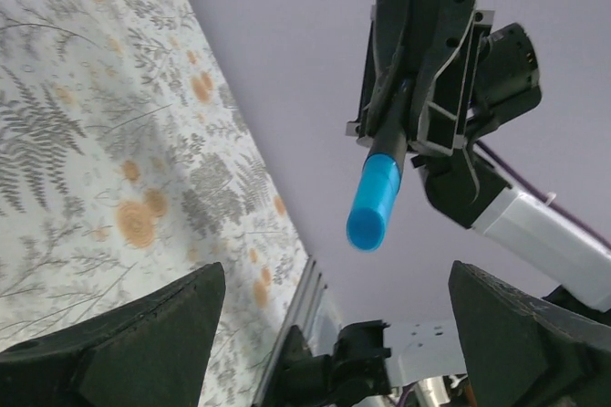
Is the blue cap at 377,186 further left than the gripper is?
No.
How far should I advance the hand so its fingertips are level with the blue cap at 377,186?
2.6 centimetres.
